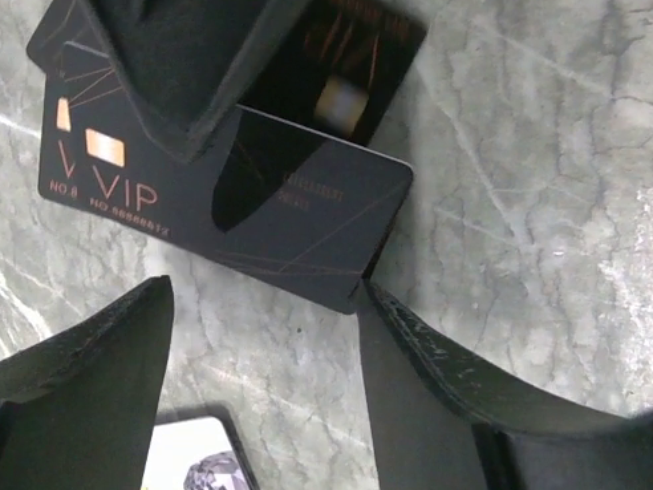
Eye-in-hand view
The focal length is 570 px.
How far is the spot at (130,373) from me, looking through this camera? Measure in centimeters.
around 10.9 cm
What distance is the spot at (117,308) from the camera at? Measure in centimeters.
around 11.4 cm
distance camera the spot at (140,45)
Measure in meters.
around 0.107 m
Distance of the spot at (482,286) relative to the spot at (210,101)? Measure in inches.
around 3.3 in
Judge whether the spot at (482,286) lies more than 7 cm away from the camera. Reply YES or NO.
YES
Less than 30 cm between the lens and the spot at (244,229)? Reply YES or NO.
YES
